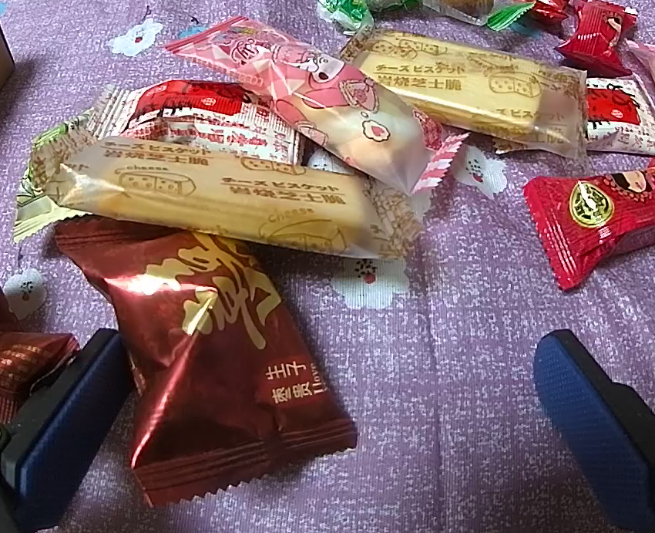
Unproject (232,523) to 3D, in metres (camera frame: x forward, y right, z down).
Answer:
(0.097, -0.022, 0.060)

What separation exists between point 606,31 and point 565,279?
0.393 feet

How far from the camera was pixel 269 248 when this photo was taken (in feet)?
0.43

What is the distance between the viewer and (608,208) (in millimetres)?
115

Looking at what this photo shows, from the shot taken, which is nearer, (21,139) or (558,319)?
(558,319)

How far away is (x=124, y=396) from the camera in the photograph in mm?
107

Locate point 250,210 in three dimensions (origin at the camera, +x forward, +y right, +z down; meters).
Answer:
(0.105, -0.017, -0.012)

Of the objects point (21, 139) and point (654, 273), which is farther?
point (21, 139)

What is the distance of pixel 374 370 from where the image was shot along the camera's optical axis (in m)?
0.11

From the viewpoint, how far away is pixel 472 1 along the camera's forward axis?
0.17m

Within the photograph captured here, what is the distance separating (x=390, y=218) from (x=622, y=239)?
0.07 metres

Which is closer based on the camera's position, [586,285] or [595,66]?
[586,285]

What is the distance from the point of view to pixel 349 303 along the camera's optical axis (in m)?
0.12

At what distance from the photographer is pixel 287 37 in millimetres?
138

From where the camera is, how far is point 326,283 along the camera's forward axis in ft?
0.41

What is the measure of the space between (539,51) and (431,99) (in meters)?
0.07

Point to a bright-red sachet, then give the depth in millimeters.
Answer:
(617, 217), 114 millimeters

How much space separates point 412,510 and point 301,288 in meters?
0.06
